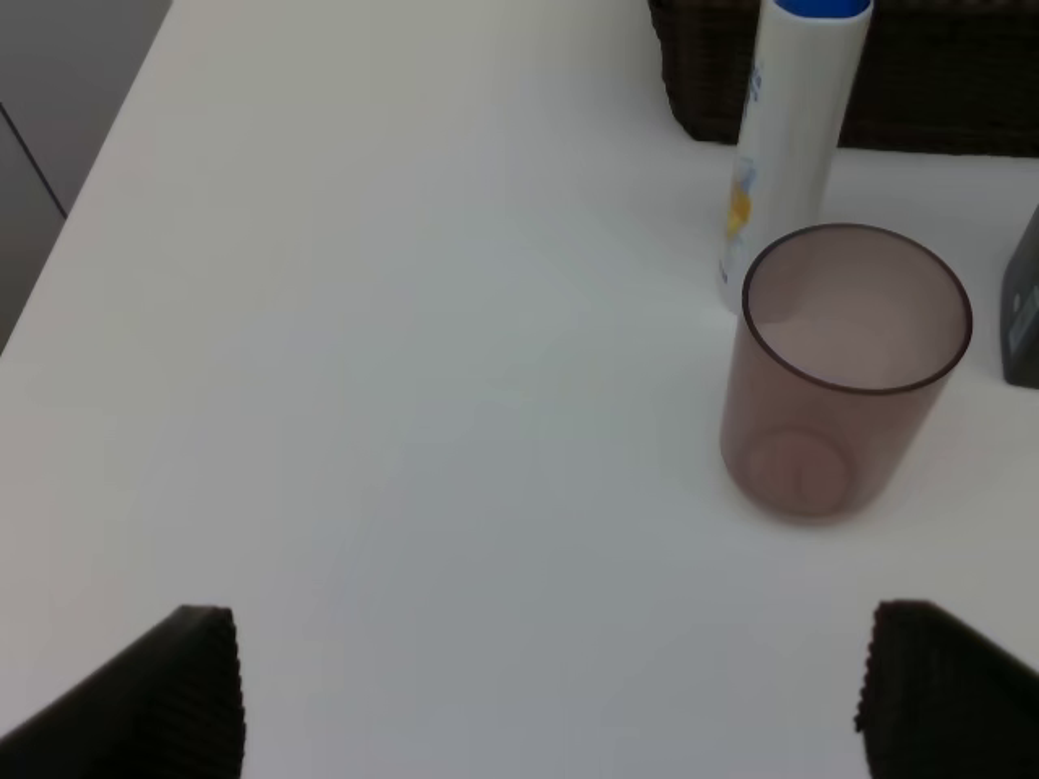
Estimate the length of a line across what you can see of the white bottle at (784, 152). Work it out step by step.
Physical span ≈ 3.6 cm
Opposite edges: (739, 145), (831, 160)
Apparent span = √((831 − 739)² + (160 − 145)²) = 93 px
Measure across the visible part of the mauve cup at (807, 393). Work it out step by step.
Physical span ≈ 10.7 cm
Opposite edges: (749, 492), (902, 235)
Apparent span = √((902 − 749)² + (492 − 235)²) = 299 px
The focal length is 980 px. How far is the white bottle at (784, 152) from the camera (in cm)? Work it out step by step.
Distance = focal length × physical span / apparent span = 980 × 3.6 / 93 = 37.9 cm
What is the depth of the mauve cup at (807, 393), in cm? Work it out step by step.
Distance = focal length × physical span / apparent span = 980 × 10.7 / 299 = 35.1 cm
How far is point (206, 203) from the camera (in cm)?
50.3
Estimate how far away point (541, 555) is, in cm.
37.7
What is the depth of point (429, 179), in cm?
50.4
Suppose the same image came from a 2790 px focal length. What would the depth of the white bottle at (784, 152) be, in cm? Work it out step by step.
Distance = focal length × physical span / apparent span = 2790 × 3.6 / 93 = 108.0 cm
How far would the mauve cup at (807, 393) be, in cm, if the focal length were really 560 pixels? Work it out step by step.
Distance = focal length × physical span / apparent span = 560 × 10.7 / 299 = 20.0 cm
